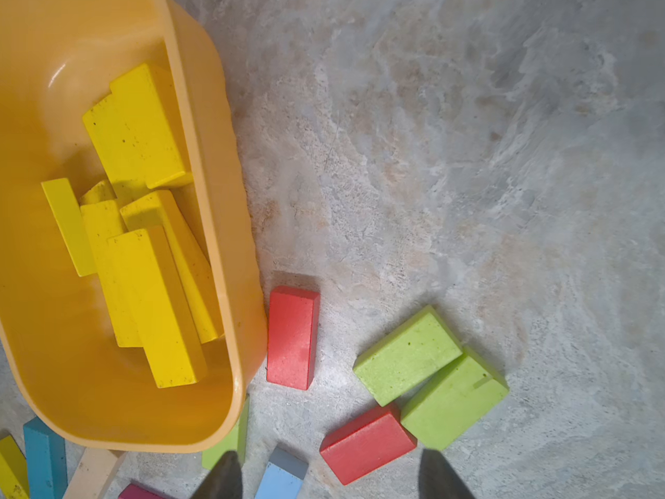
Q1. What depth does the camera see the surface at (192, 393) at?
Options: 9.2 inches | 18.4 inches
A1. 9.2 inches

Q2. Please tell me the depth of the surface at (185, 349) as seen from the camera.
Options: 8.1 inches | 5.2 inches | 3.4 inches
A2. 8.1 inches

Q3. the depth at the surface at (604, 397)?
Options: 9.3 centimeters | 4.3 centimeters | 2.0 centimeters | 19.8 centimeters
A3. 19.8 centimeters

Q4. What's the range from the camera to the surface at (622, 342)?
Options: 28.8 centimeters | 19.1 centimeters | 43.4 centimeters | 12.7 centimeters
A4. 19.1 centimeters

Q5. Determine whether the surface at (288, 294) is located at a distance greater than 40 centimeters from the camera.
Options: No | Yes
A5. No

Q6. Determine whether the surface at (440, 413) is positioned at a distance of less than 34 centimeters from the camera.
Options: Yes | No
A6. Yes

